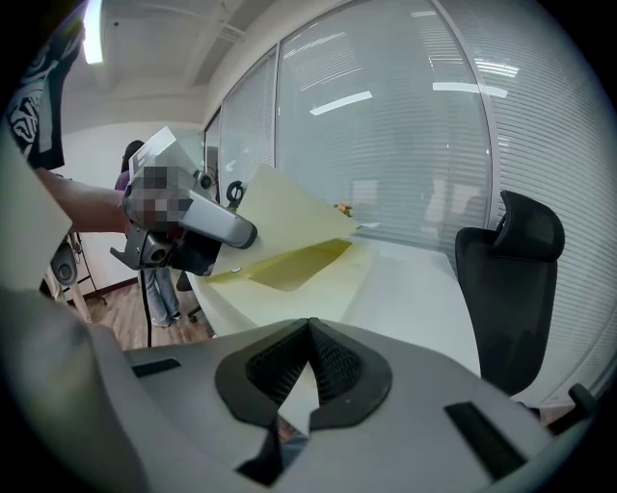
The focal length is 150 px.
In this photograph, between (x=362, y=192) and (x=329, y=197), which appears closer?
(x=362, y=192)

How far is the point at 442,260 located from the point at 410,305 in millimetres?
283

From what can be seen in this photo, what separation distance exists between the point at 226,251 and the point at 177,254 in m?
0.057

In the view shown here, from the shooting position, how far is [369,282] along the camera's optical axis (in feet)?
0.946

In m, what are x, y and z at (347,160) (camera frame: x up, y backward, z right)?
(0.388, -0.586, 0.166)

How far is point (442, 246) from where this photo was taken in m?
0.434

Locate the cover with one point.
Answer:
[288,208]

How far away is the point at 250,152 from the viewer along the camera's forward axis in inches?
40.24

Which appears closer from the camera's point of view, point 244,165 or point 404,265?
point 404,265

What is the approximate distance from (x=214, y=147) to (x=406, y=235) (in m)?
2.821

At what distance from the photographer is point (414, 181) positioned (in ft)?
1.476

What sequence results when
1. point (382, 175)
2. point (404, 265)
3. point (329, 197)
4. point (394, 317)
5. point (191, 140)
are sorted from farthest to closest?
point (191, 140)
point (329, 197)
point (382, 175)
point (404, 265)
point (394, 317)

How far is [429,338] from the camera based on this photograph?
142 mm

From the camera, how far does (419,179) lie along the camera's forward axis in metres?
0.435

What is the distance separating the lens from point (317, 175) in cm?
70.0

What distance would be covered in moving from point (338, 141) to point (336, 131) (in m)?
0.052

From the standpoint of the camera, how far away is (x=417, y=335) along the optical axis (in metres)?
0.151

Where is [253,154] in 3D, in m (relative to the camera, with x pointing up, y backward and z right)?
(0.733, -0.999, -0.453)
